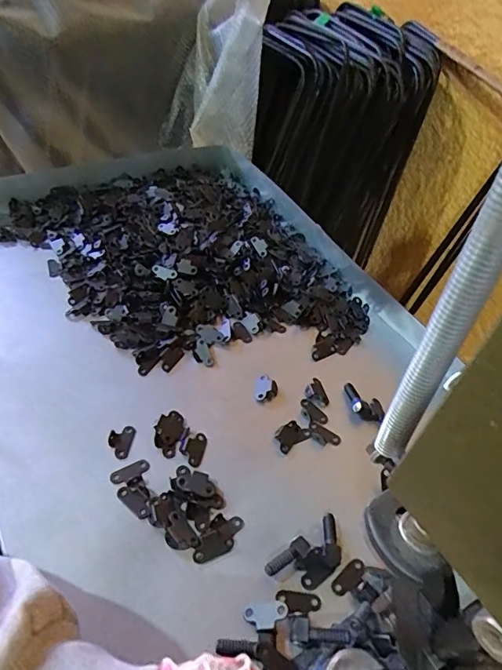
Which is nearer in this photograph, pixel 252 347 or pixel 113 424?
pixel 113 424

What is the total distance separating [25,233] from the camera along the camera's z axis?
1.798 feet

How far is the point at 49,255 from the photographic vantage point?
530 millimetres

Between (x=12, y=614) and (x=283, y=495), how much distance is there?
0.196 meters

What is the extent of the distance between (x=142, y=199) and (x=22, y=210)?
0.141 meters

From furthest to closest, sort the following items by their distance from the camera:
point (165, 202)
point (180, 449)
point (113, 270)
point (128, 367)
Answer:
point (165, 202) → point (113, 270) → point (128, 367) → point (180, 449)

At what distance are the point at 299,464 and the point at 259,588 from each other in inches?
3.89

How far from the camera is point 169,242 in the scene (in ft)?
1.748

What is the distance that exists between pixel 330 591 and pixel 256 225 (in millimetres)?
393

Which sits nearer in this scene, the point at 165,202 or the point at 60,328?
the point at 60,328

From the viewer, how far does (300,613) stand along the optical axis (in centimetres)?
29.6

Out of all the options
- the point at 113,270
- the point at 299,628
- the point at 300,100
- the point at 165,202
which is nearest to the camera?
the point at 299,628

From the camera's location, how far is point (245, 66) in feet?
3.306

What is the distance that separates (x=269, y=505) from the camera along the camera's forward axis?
0.350 meters

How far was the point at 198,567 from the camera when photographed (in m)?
0.317

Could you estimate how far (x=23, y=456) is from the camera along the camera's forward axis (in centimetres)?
36.2

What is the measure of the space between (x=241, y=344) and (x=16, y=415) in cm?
20.5

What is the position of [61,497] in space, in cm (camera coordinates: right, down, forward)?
(-13.6, 11.7, 34.3)

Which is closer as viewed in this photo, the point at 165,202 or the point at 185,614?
the point at 185,614

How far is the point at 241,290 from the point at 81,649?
34.7 centimetres

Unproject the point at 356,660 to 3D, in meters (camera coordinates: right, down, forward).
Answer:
(0.061, 0.188, 0.275)

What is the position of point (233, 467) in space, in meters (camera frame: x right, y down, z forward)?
(-0.014, 0.103, 0.371)

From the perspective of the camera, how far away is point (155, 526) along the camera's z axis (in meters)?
0.332
